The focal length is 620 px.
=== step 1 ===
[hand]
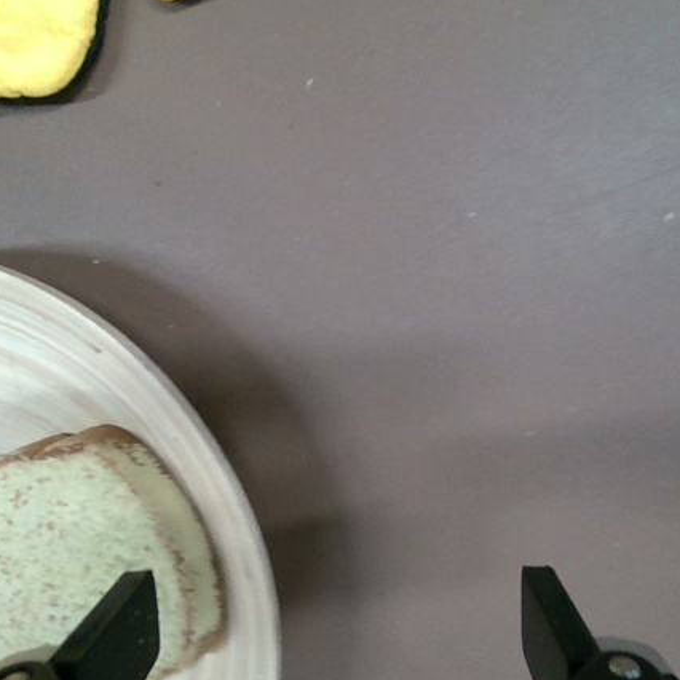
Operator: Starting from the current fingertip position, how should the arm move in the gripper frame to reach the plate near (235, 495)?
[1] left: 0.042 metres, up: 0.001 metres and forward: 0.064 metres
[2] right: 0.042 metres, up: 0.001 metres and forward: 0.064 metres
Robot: 1
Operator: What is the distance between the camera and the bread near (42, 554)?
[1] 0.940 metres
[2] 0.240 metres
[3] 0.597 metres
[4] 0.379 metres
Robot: 2
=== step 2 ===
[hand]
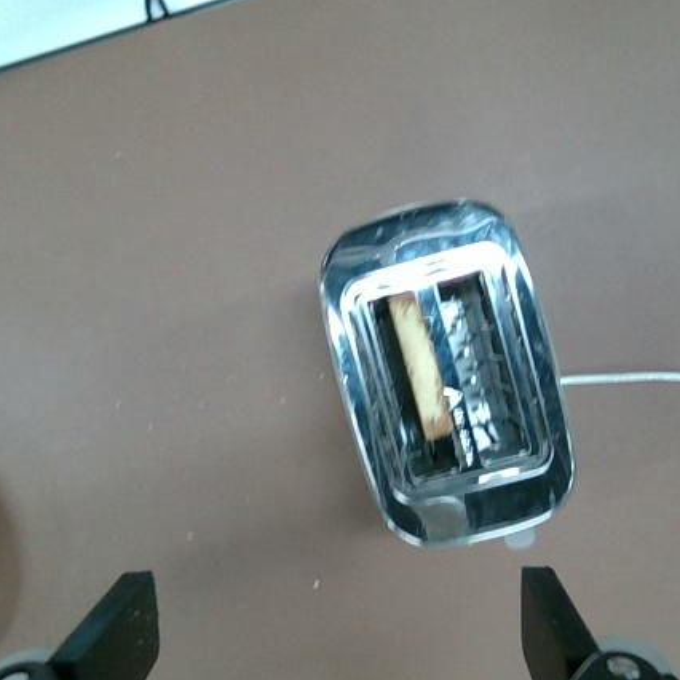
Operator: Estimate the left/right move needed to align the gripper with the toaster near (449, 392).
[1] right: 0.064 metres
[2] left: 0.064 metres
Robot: 1
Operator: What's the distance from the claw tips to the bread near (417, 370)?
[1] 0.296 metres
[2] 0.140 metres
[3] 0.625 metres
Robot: 1
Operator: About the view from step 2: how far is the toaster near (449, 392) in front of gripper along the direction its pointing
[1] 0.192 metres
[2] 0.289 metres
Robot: 2
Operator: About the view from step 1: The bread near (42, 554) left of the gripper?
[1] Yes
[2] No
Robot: 1
